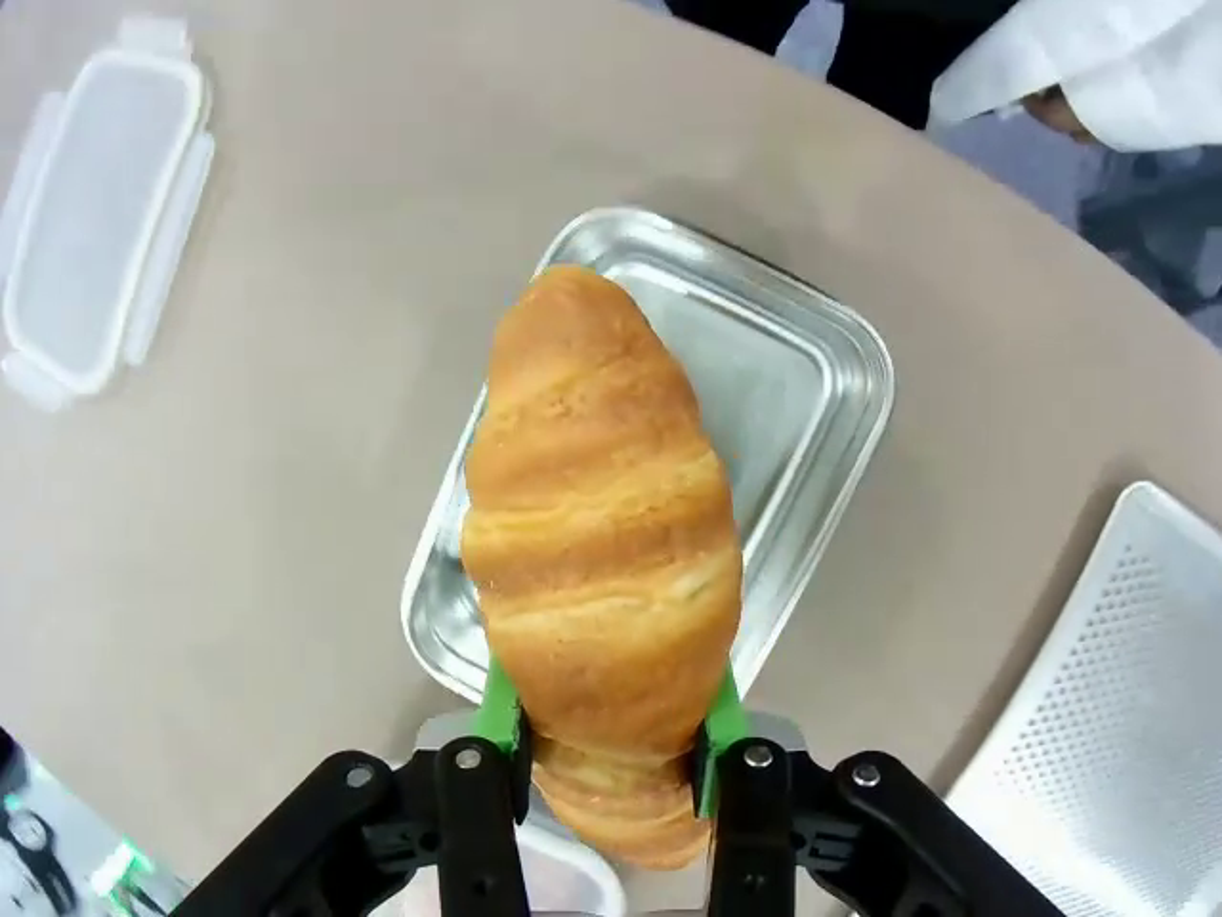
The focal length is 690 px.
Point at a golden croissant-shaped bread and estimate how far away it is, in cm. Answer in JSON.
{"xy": [604, 556], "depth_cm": 11.1}
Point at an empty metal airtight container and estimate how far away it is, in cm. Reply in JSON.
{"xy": [802, 363], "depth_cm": 26.7}
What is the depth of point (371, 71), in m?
0.27
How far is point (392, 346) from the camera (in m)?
0.29
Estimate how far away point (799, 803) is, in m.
0.10
